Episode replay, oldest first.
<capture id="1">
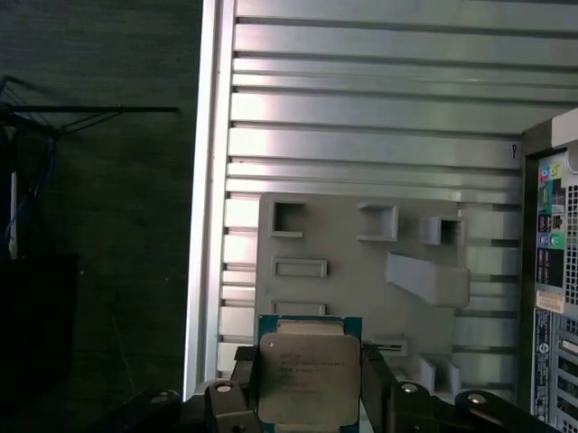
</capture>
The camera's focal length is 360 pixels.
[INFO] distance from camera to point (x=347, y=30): 0.40 m
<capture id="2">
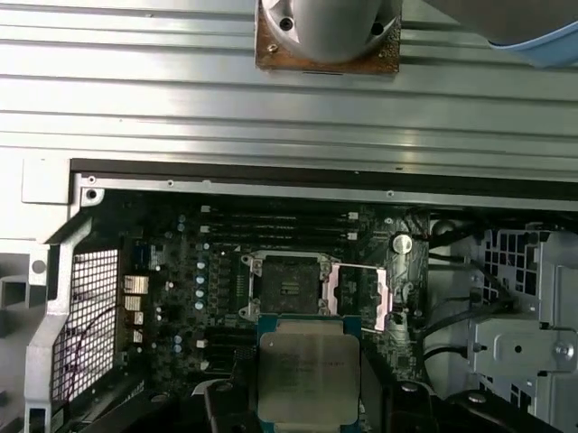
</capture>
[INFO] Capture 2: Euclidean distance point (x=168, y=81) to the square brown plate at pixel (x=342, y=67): 0.19 m
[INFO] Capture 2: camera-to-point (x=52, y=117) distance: 0.40 m
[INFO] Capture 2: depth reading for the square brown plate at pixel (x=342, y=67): 0.39 m
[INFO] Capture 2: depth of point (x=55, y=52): 0.40 m
